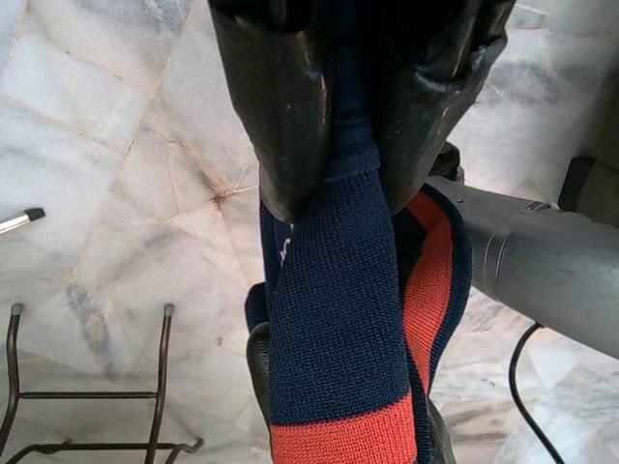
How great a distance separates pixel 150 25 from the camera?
2.284ft

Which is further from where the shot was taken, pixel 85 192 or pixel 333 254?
pixel 85 192

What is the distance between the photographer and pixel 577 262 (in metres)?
0.25

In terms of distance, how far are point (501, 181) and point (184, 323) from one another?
2.879 ft

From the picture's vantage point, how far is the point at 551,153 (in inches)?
34.00

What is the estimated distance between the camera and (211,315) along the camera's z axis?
1046 mm

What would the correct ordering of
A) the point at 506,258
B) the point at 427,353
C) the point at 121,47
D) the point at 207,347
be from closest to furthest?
the point at 427,353, the point at 506,258, the point at 121,47, the point at 207,347

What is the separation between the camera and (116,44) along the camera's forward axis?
0.71 m

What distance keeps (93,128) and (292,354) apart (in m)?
0.86

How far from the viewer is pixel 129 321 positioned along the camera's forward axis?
1.03 meters

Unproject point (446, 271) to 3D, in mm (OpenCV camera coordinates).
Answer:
(40, 9, 111)

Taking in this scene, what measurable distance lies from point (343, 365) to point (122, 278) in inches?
39.48

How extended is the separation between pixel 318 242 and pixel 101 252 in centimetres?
97.7

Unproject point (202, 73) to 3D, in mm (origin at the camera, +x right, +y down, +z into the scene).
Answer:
(-203, -322, 744)

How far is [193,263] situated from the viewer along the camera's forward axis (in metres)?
0.95

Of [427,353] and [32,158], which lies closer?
[427,353]

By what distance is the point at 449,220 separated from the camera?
0.407 feet

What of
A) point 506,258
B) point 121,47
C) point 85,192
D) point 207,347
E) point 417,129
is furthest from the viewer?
point 207,347

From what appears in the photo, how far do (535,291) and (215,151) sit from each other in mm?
696

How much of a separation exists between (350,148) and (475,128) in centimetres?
85.9

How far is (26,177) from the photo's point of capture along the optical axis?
0.82m

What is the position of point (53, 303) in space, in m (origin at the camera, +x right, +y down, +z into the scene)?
(-0.646, 0.160, 0.979)

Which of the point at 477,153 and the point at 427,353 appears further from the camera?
the point at 477,153
